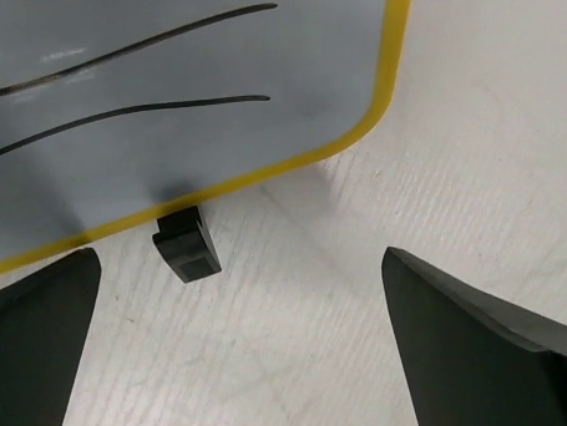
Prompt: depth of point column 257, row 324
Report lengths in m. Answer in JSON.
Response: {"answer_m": 0.198}

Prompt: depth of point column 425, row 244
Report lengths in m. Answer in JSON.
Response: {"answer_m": 0.201}

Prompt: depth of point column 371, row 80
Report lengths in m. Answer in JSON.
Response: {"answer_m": 0.171}

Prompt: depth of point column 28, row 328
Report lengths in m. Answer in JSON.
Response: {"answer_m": 0.099}

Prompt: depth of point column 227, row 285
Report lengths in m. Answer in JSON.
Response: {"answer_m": 0.188}

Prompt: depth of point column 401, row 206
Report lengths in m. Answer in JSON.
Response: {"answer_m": 0.192}

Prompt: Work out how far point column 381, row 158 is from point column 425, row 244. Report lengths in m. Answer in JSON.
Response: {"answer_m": 0.043}

